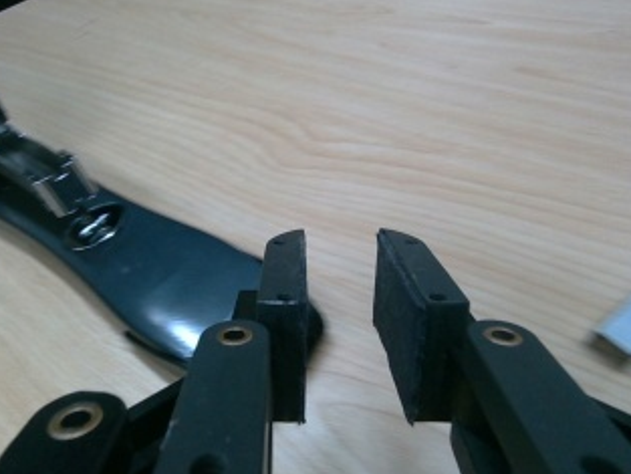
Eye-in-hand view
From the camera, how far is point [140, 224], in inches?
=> 7.3
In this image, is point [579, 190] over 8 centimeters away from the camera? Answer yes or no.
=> Yes.
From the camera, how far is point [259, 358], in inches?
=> 2.5
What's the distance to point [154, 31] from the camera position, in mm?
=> 370
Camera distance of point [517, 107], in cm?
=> 23.2
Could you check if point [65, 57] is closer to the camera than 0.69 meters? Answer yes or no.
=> Yes.
